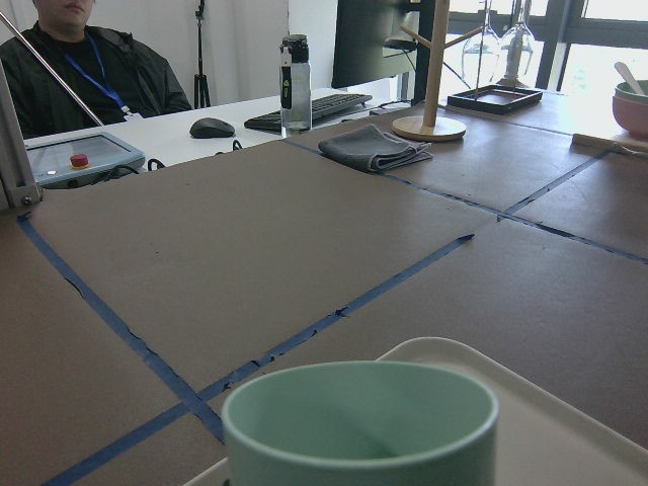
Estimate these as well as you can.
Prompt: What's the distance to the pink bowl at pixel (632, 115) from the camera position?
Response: 28.9in

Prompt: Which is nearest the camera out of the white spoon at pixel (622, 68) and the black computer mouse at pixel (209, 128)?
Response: the white spoon

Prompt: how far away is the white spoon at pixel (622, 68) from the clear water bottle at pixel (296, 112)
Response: 24.2in

